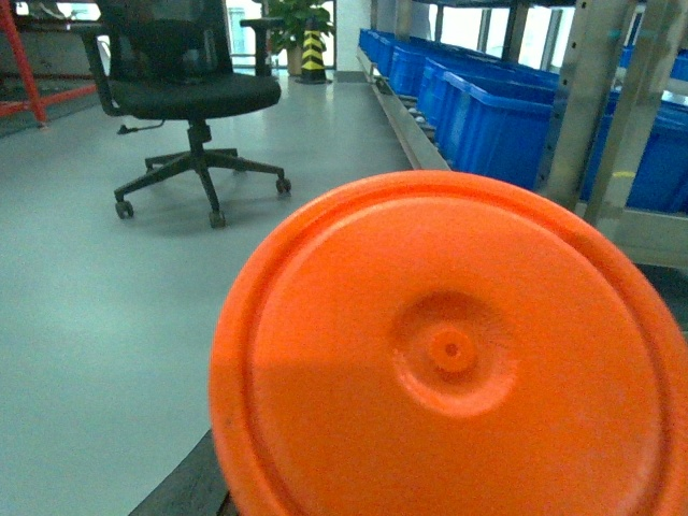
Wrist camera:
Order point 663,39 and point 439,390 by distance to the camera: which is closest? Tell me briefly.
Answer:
I'd say point 439,390.
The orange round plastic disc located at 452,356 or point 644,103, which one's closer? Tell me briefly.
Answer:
The orange round plastic disc located at 452,356 is closer to the camera.
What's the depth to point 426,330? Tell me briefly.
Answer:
74 mm.
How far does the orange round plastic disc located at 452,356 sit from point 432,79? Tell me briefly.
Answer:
Estimated: 1350 mm.
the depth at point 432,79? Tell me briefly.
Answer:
That's 1275 mm.
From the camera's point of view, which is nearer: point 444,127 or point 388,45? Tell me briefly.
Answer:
Going with point 444,127.
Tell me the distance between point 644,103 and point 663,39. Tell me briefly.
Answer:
78 mm or so.
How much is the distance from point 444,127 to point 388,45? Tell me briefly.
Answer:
Straight line: 1220 mm.
